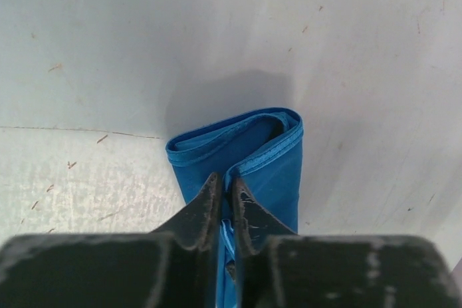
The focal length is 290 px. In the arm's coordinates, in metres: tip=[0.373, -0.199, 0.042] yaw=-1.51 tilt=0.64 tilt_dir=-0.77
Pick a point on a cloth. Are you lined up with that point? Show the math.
Cloth: at (246, 148)
Going straight down, the gripper lands at: (203, 158)
Gap right in the image ≈ 0.016 m
Gap up in the image ≈ 0.013 m
Image right, in the arm's axes = (cos(yaw), sin(yaw)) = (cos(-1.51), sin(-1.51)) = (0.061, -0.998)
Image up, in the arm's axes = (-sin(yaw), cos(yaw)) = (0.998, 0.061)
Move = gap right × image right + gap up × image up = 0.016 × (0.061, -0.998) + 0.013 × (0.998, 0.061) = (0.014, -0.015) m
Goal = tip + move = (0.373, -0.199) + (0.014, -0.015) = (0.387, -0.214) m
Length of the move = √(0.014² + (-0.015)²) = 0.021 m
Lined up (within 0.02 m)? 0.021 ≥ 0.02, so no
